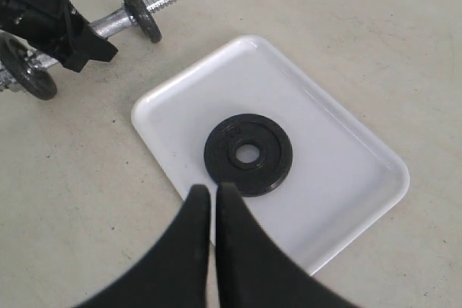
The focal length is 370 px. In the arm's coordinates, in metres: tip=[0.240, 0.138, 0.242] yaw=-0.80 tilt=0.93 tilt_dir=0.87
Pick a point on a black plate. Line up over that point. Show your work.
Black plate: at (221, 152)
Spot straight below the gripper: (245, 298)
Offset right in the image ≈ -0.019 m
Offset up in the image ≈ 0.134 m
Image right, in the arm's axes = (cos(yaw), sin(yaw)) = (cos(-0.80), sin(-0.80)) = (0.697, -0.717)
Image up, in the arm's axes = (-sin(yaw), cos(yaw)) = (0.717, 0.697)
Move = offset right × image right + offset up × image up = -0.019 × (0.697, -0.717) + 0.134 × (0.717, 0.697) = (0.083, 0.107) m
Goal = tip + move = (0.240, 0.138) + (0.083, 0.107) = (0.323, 0.245) m
Length of the move = √(0.083² + 0.107²) = 0.135 m
Lined up to begin with (within 0.02 m)? 0.135 ≥ 0.02, so no
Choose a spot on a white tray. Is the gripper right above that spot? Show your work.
White tray: at (333, 170)
Spot straight below the gripper: (245, 298)
Offset right in the image ≈ 0.094 m
Offset up in the image ≈ 0.115 m
Image right, in the arm's axes = (cos(yaw), sin(yaw)) = (cos(-0.80), sin(-0.80)) = (0.697, -0.717)
Image up, in the arm's axes = (-sin(yaw), cos(yaw)) = (0.717, 0.697)
Move = offset right × image right + offset up × image up = 0.094 × (0.697, -0.717) + 0.115 × (0.717, 0.697) = (0.148, 0.013) m
Goal = tip + move = (0.240, 0.138) + (0.148, 0.013) = (0.388, 0.151) m
Length of the move = √(0.148² + 0.013²) = 0.149 m
Lined up (within 0.02 m)? 0.149 ≥ 0.02, so no
